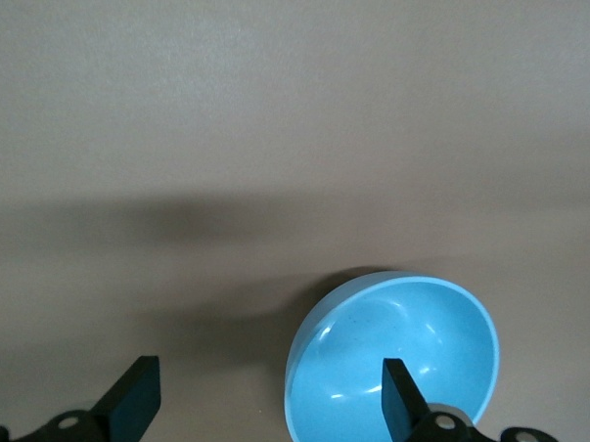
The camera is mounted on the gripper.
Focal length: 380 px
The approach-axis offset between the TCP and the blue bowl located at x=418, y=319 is 87 millimetres.
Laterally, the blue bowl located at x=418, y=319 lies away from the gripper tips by 91 millimetres to the right.
